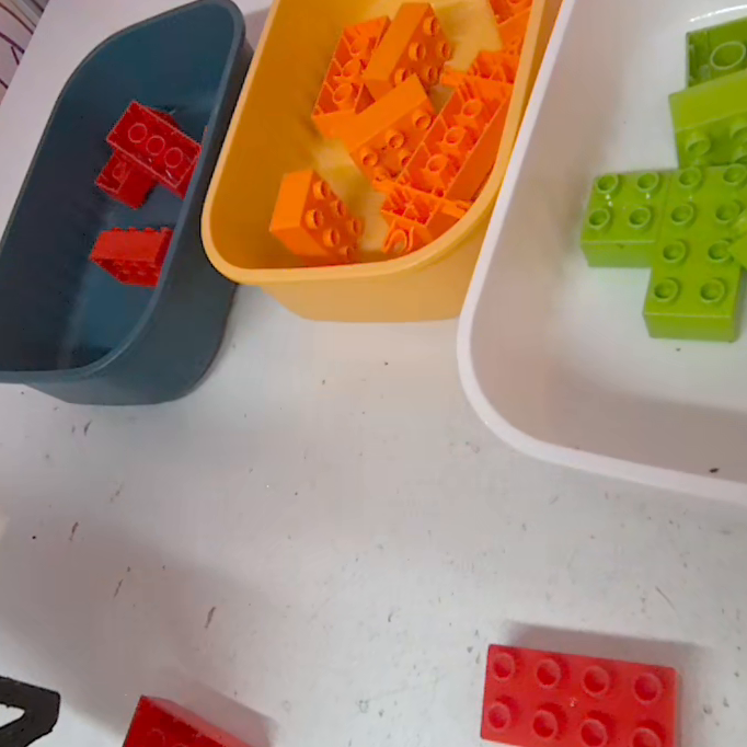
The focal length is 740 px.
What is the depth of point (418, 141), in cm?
38.5
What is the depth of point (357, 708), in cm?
31.0
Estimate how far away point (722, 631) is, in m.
0.254
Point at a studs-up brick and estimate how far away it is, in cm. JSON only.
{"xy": [581, 708], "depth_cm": 25.1}
